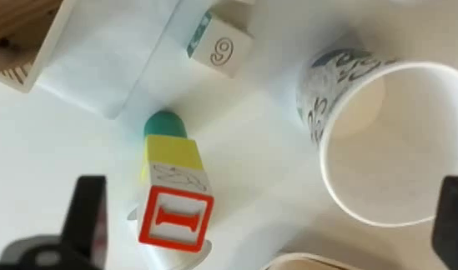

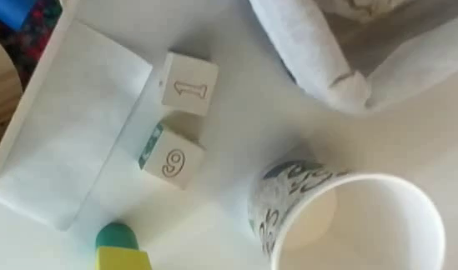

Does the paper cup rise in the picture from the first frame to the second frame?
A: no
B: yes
A

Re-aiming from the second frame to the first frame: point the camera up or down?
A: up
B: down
B

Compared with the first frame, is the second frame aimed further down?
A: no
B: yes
A

